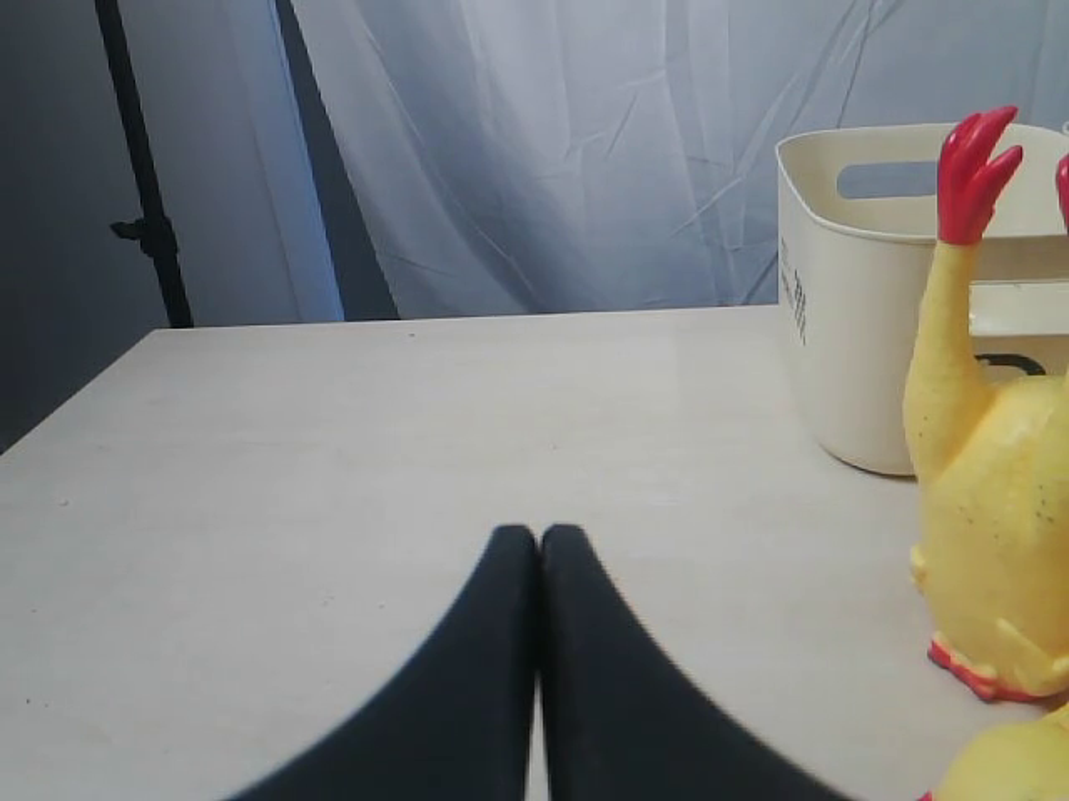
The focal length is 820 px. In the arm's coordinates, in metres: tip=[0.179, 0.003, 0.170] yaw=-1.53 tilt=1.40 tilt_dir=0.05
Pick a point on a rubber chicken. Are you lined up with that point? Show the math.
Rubber chicken: at (989, 443)
Spot straight below the gripper: below the image
Error right in the image ≈ 0.152 m
Error up in the image ≈ 0.149 m
Image right, in the arm's axes = (cos(yaw), sin(yaw)) = (cos(-1.53), sin(-1.53)) = (0.041, -0.999)
Image up, in the arm's axes = (-sin(yaw), cos(yaw)) = (0.999, 0.041)
Move = error right * image right + error up * image up = 0.152 * (0.041, -0.999) + 0.149 * (0.999, 0.041) = (0.155, -0.146) m
Target = tip + move = (0.179, 0.003) + (0.155, -0.146) = (0.334, -0.143) m
Distance to move = sqrt(0.155^2 + (-0.146)^2) = 0.213 m
Lined up (within 0.02 m)? 0.213 >= 0.02, so no
